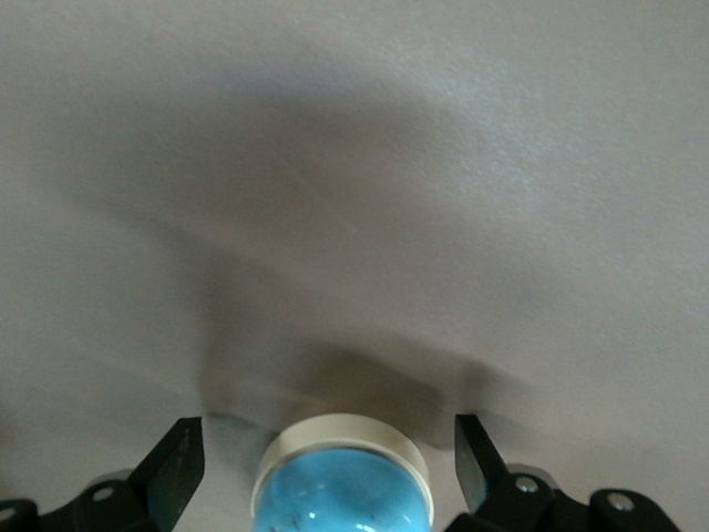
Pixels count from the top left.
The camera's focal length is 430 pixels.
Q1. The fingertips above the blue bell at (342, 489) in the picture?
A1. Yes

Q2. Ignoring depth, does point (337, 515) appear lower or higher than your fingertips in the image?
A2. Lower

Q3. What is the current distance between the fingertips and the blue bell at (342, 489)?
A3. Approximately 4 centimeters

